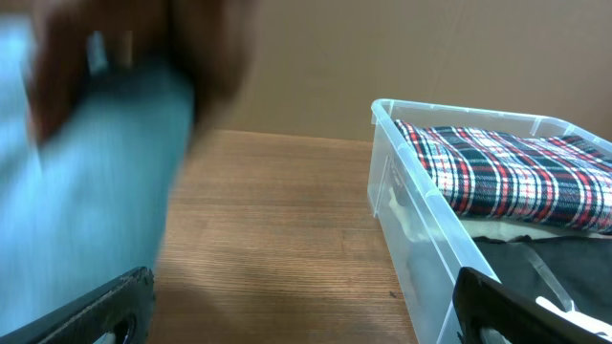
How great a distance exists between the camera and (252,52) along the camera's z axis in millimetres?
537

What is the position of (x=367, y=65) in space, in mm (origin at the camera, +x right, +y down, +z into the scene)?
(109, -192, 552)

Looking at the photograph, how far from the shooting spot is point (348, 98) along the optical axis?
1.921ft

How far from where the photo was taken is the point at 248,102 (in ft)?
1.920

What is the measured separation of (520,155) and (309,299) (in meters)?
0.262

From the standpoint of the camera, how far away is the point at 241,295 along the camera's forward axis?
11.38 inches

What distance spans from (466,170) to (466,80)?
358mm

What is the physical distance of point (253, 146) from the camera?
0.561m

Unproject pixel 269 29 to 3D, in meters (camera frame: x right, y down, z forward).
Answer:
(-0.062, -0.241, 0.517)

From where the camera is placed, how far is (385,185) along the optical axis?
0.367m

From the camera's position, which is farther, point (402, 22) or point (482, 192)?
point (402, 22)

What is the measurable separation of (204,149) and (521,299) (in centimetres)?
52.1

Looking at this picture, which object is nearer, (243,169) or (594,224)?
(594,224)

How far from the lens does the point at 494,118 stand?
0.420 metres

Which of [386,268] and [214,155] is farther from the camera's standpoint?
[214,155]

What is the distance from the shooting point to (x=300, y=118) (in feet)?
1.981

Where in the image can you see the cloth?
(87, 172)

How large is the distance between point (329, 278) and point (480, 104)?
1.595 feet
